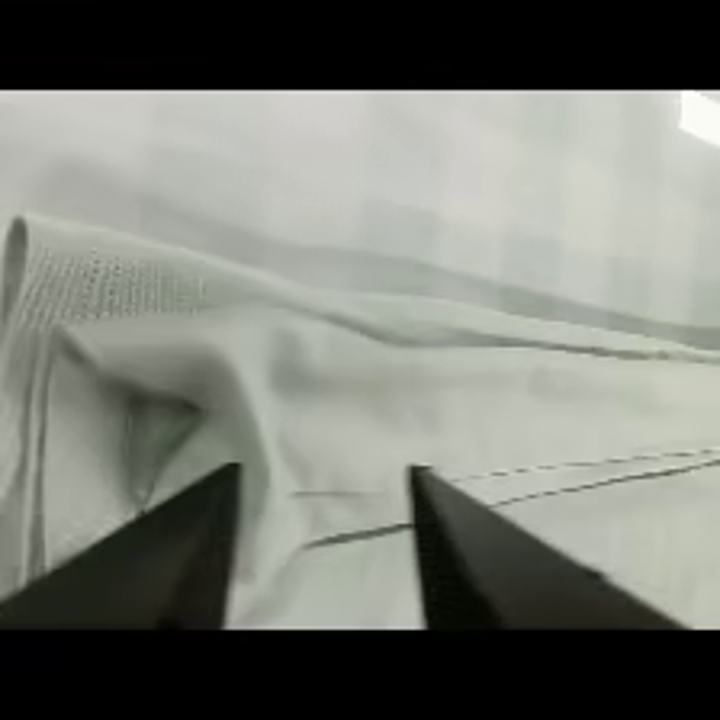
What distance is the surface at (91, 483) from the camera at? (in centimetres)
Approximately 20.6 cm
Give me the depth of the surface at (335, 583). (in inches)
Approximately 10.6 in
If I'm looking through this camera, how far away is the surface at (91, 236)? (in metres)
Approximately 0.205 m
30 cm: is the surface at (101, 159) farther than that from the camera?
No
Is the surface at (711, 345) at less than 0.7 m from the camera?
Yes
